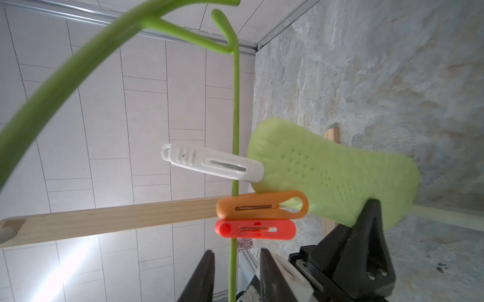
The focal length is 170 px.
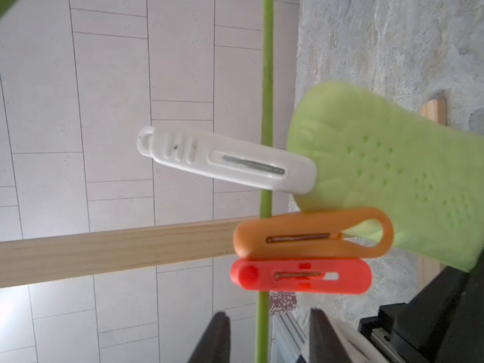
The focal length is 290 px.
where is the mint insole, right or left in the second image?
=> Right
